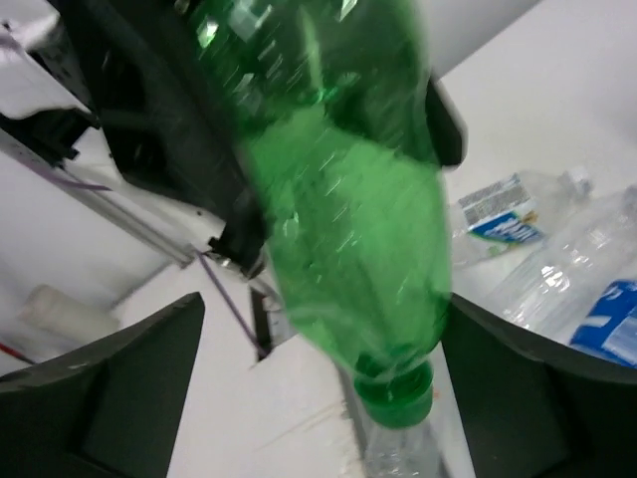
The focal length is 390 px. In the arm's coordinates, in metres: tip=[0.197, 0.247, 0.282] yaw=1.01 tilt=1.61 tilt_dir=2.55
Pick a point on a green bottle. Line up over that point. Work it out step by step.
Green bottle: at (345, 208)
Going straight down, the gripper lands at: (528, 471)
Gap right in the image ~ 0.038 m (measured parallel to the ground, though from here the point appears left of the landing spot)
Gap up in the image ~ -0.007 m (measured parallel to the ground, though from here the point appears above the landing spot)
Image right, in the arm's axes = (cos(yaw), sin(yaw)) = (cos(1.01), sin(1.01)) = (0.532, 0.847)
Image up, in the arm's axes = (-sin(yaw), cos(yaw)) = (-0.847, 0.532)
Move = gap right * image right + gap up * image up = 0.038 * (0.532, 0.847) + (-0.007) * (-0.847, 0.532) = (0.026, 0.028) m
Goal = tip + move = (0.197, 0.247) + (0.026, 0.028) = (0.223, 0.275) m
Distance to move = sqrt(0.026**2 + 0.028**2) = 0.038 m
Lined up before moving (within 0.02 m)? 0.038 >= 0.02, so no
